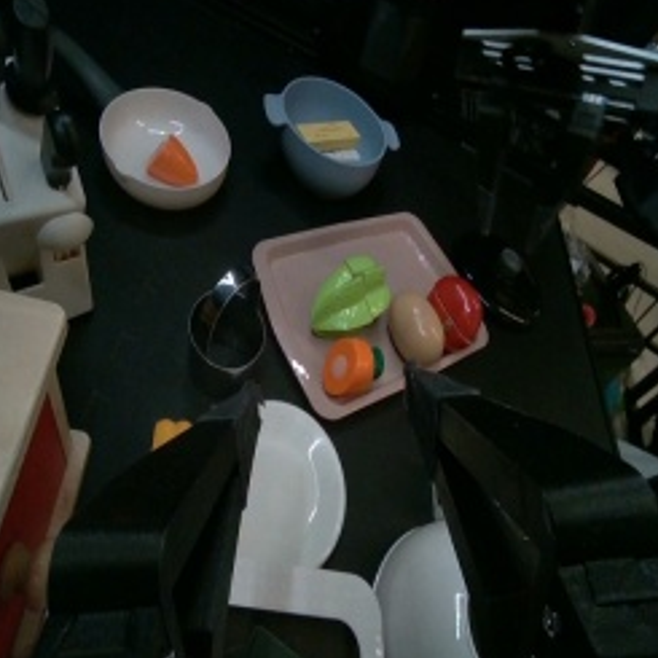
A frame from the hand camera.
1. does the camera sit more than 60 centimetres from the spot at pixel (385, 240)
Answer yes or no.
no
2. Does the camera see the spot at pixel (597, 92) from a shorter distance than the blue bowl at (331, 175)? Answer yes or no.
yes
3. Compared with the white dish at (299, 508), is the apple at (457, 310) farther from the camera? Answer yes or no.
yes
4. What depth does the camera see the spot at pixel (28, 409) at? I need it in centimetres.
18.8 centimetres
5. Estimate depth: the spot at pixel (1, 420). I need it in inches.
7.1 inches
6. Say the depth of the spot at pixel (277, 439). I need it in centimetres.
33.4 centimetres
